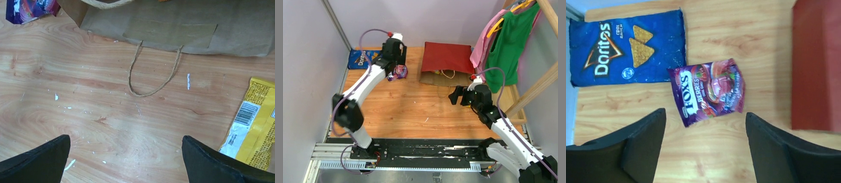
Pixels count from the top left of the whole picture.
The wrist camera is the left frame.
The depth at the yellow packet @ (259, 121) is 229 mm.
Compared with the fingertips, the yellow packet @ (259, 121) sits off to the side by 160 mm right.
